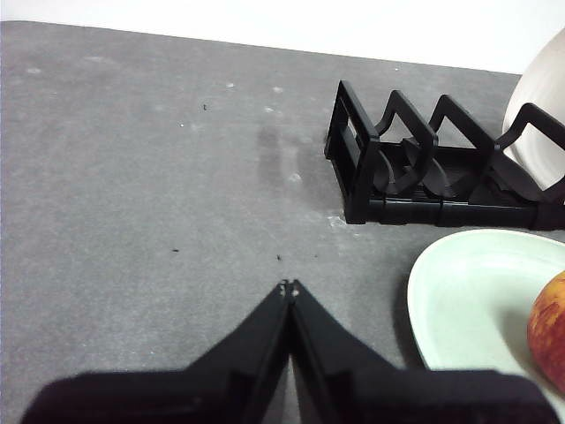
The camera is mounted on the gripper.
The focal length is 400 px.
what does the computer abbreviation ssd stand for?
solid-state drive
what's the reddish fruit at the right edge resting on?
a pale green plate
Does the plate located at (467, 291) or pixel (292, 100) sit farther from the camera?
pixel (292, 100)
How far is pixel (105, 102) from pixel (488, 275) (millimeters)? Leave out the unit.
413
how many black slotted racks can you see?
just one
Can you measure the plate located at (467, 291) to pixel (292, 100) (millimeters)? Leave out the unit.
339
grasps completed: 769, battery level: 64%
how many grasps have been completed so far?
769 grasps have been completed so far.
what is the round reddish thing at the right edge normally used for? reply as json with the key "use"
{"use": "eating"}
What's the length of the vector from pixel (498, 103) to pixel (92, 47) (millimeters)? Leave out the unit.
607
